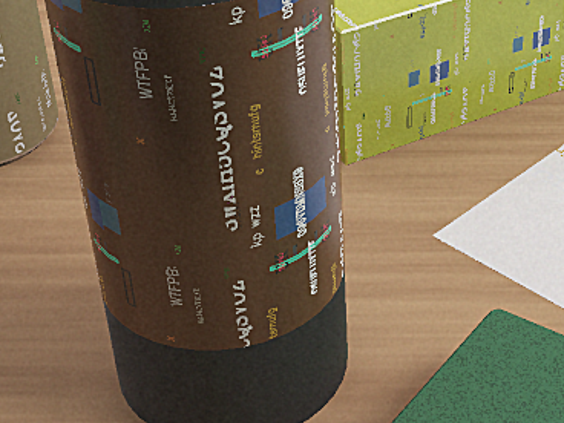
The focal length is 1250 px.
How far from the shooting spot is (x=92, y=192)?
347mm

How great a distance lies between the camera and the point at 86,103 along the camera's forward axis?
32.4 cm

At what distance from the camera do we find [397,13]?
18.57 inches

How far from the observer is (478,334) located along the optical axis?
0.382 m

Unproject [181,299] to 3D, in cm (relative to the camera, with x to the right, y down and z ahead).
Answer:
(-2.8, 2.5, 35.1)

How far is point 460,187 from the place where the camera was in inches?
19.04

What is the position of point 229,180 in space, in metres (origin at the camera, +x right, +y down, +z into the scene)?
(-0.014, -0.008, 0.326)

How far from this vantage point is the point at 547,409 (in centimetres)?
35.5

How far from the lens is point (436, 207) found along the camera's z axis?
0.474 m

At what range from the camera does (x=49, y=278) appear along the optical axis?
45.5 cm

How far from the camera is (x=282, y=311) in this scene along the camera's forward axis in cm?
35.9
